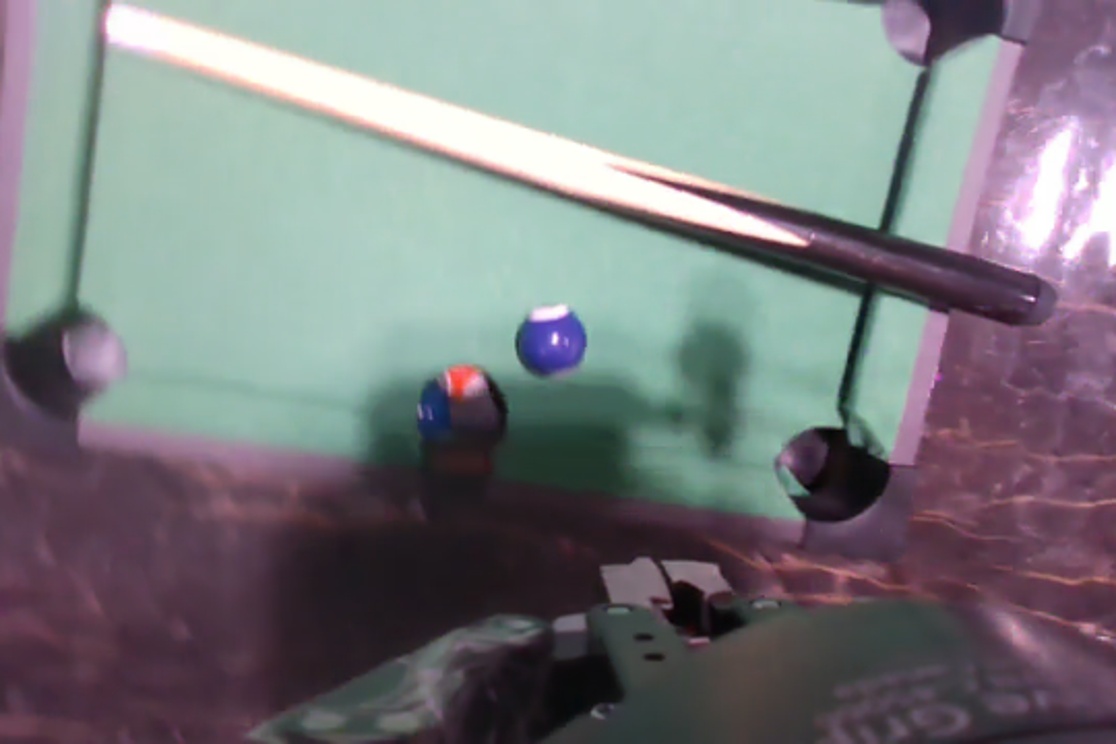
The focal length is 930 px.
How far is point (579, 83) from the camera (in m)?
0.343
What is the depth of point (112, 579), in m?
0.423
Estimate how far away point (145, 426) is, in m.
0.337
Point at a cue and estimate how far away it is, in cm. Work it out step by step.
Location: (660, 197)
Edges: (569, 197), (584, 146)
Apparent size = √((584 - 569)² + (197 - 146)²) = 53 px
Real size ≈ 1.8 cm
Depth = focal length × real size / apparent size = 930 × 1.8 / 53 = 31.6 cm
